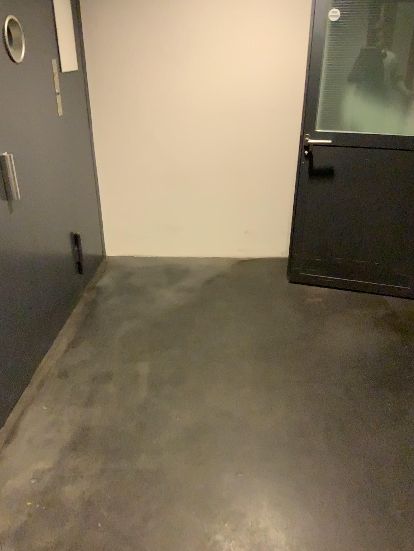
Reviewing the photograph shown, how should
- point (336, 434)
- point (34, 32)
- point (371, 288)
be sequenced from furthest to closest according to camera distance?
point (371, 288)
point (34, 32)
point (336, 434)

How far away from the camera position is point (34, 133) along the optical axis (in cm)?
228

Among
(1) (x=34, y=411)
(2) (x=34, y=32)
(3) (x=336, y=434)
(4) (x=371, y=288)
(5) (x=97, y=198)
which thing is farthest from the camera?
(5) (x=97, y=198)

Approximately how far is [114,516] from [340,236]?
215 cm

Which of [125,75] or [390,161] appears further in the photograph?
[125,75]

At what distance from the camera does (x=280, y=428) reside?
201cm

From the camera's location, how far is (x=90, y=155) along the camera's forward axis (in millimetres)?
3342

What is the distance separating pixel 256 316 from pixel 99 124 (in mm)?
1758

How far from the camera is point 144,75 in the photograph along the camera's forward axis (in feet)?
10.3

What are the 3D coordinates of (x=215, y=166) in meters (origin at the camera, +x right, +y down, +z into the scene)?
(0.07, -0.77, 3.41)

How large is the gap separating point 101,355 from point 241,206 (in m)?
1.63

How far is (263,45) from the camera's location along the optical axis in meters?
3.05

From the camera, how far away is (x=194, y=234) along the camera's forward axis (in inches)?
144

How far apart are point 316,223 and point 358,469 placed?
166 centimetres

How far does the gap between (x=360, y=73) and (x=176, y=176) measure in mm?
1440

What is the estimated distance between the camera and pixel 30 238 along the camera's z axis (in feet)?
7.41

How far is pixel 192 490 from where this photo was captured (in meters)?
1.74

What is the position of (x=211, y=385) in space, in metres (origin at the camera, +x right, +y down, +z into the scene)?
(0.03, 0.58, 2.28)

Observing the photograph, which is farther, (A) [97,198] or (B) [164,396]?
(A) [97,198]

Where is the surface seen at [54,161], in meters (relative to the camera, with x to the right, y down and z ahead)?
(-0.84, -0.60, 2.56)

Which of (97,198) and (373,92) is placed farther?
(97,198)

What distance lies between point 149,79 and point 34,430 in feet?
7.67

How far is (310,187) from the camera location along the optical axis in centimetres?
297
